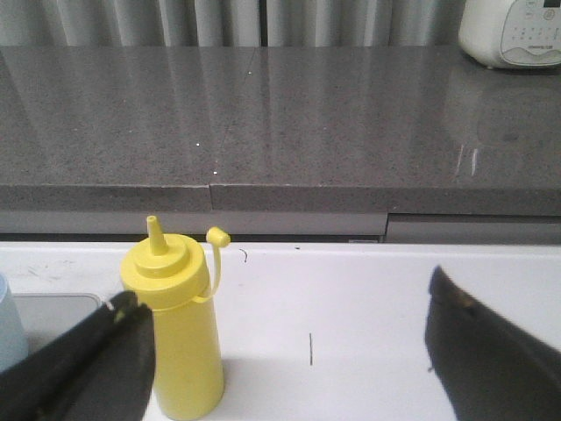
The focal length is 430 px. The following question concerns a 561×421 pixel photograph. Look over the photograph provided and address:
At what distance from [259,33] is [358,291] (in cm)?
76.8

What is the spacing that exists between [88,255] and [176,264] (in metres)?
0.319

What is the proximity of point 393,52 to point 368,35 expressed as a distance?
0.101m

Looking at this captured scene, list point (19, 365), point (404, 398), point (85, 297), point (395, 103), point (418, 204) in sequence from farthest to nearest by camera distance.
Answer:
point (395, 103) > point (418, 204) > point (85, 297) > point (404, 398) > point (19, 365)

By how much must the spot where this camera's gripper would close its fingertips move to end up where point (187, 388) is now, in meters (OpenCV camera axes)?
(-0.076, 0.120, 0.234)

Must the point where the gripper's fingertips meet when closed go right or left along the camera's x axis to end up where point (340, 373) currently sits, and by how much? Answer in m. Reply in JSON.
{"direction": "right", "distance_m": 0.057}

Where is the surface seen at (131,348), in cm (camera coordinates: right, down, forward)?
(-3.5, 3.5, 10.3)

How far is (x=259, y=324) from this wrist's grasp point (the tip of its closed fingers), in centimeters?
36.3

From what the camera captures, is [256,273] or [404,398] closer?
[404,398]

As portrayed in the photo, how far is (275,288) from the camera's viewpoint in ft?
1.665

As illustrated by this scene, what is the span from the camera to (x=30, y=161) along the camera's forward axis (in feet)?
1.897

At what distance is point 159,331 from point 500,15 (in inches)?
31.84

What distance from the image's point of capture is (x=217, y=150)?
0.597 m

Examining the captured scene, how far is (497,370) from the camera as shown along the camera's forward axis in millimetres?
82

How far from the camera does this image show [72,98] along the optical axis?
2.501 ft

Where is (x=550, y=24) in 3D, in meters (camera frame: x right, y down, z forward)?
(0.490, -0.316, 0.779)

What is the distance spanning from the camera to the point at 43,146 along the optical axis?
2.015 ft

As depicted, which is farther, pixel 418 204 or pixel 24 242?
pixel 24 242

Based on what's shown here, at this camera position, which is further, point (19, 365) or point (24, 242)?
point (24, 242)

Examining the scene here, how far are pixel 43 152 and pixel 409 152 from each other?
50.1 centimetres

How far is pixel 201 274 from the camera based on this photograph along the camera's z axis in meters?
0.306

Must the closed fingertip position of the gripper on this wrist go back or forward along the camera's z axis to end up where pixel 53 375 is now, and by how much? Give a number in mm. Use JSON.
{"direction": "back", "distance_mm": 42}

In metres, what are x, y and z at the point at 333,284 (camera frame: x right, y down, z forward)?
(0.066, 0.100, 0.511)

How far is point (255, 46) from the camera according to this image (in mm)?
1060

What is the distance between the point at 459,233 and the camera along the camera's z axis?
0.564 metres

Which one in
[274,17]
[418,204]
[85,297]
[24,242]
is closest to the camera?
[85,297]
